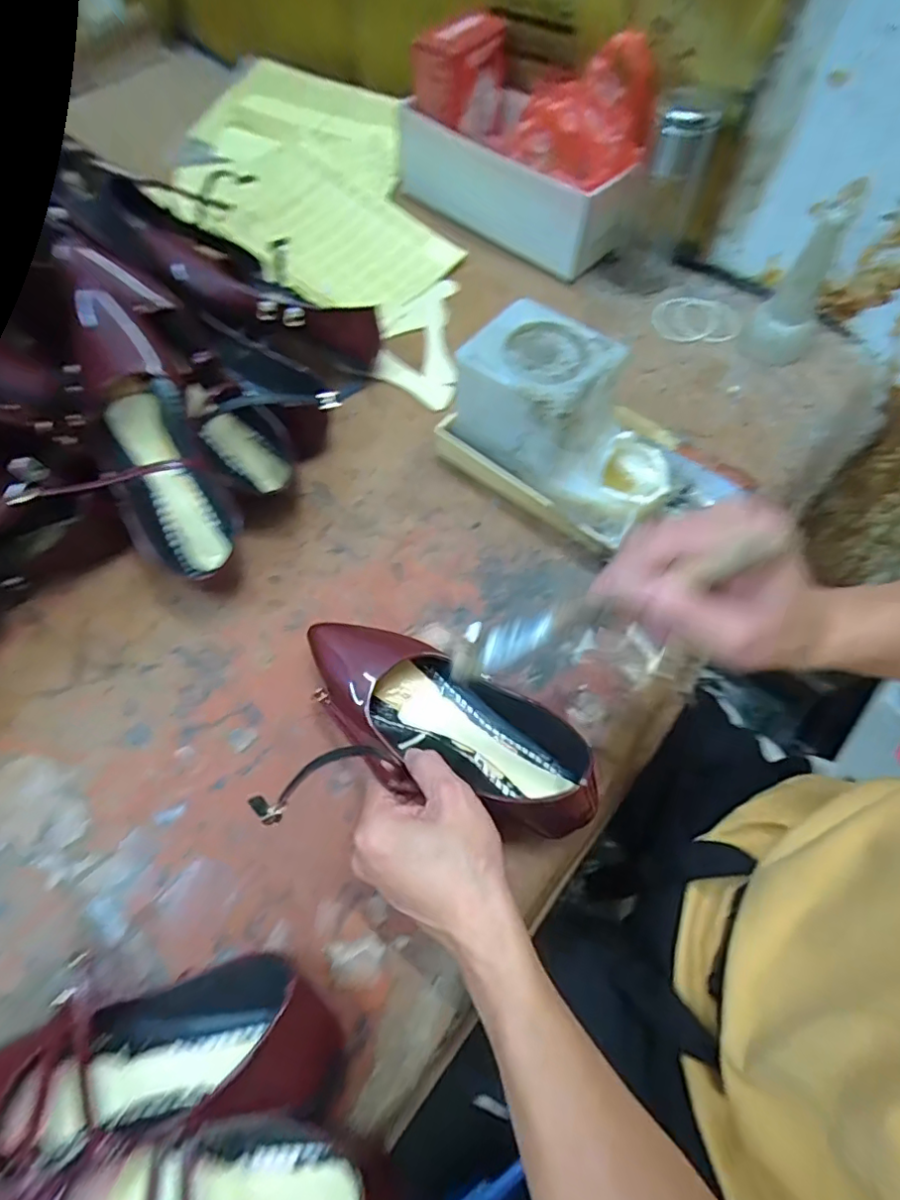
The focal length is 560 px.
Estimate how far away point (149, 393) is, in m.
0.416
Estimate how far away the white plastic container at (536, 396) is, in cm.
49.6
